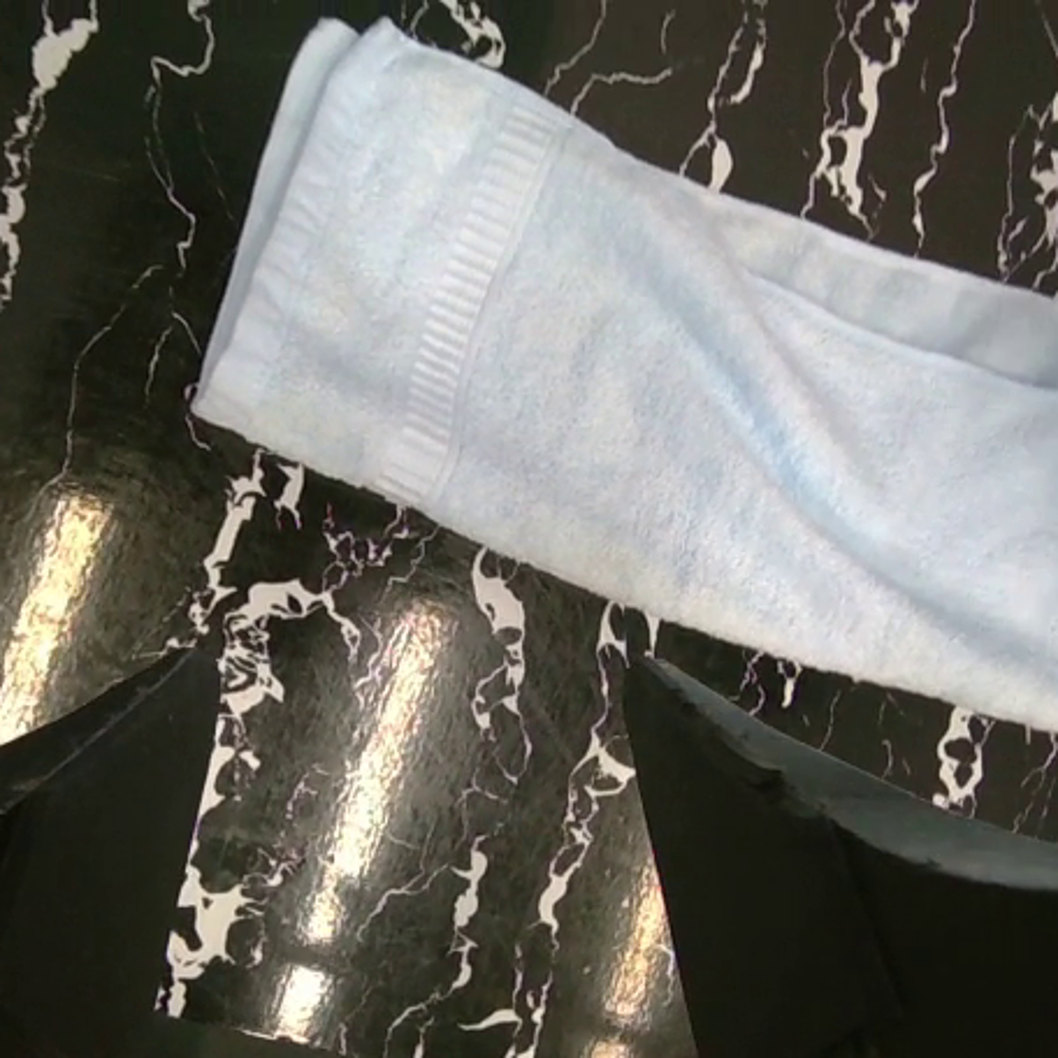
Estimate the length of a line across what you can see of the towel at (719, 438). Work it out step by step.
Physical size ~ 16.8 cm
Opposite edges: (650, 611), (806, 224)
Apparent size = sqrt((806 - 650)**2 + (611 - 224)**2) = 417 px
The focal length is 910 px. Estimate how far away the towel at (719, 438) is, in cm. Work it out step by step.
Distance from the camera = focal length * physical size / apparent size = 910 * 16.8 / 417 = 36.7 cm
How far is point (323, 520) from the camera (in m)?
0.321
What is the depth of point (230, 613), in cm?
31.5
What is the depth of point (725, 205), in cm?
34.9
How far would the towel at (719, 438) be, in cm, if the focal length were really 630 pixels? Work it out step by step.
Distance from the camera = focal length * physical size / apparent size = 630 * 16.8 / 417 = 25.4 cm
